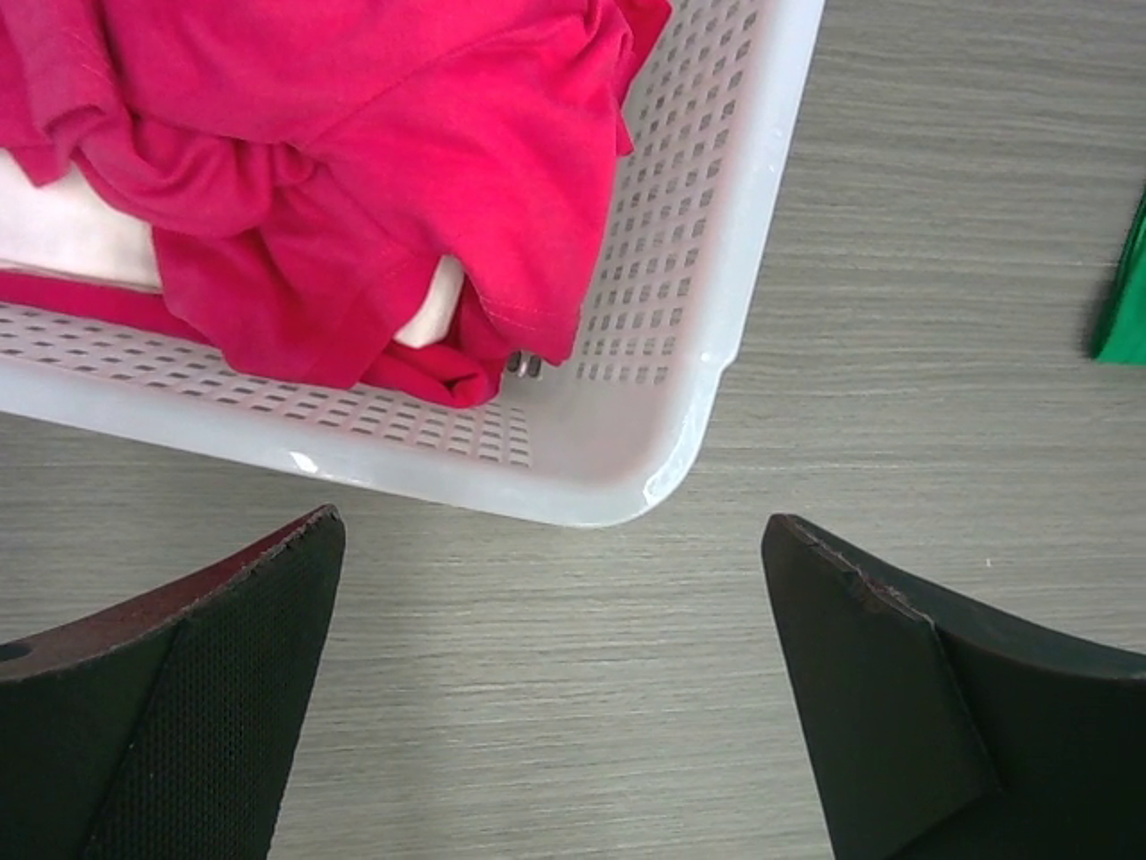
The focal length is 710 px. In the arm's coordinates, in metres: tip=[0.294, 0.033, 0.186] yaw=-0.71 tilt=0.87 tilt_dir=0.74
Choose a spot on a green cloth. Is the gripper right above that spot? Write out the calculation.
Green cloth: pixel (1120, 335)
Spot straight below the gripper: (531, 489)
Offset right in the picture ≈ 0.316 m
Offset up in the picture ≈ 0.065 m
Picture right, in the arm's axes = (cos(yaw), sin(yaw)) = (cos(-0.71), sin(-0.71)) = (0.758, -0.652)
Picture up, in the arm's axes = (-sin(yaw), cos(yaw)) = (0.652, 0.758)
Move = offset right × picture right + offset up × picture up = 0.316 × (0.758, -0.652) + 0.065 × (0.652, 0.758) = (0.282, -0.157) m
Target = tip + move = (0.294, 0.033) + (0.282, -0.157) = (0.576, -0.124) m
Distance to move = √(0.282² + (-0.157)²) = 0.323 m
Lined up (within 0.02 m)? 0.323 ≥ 0.02, so no
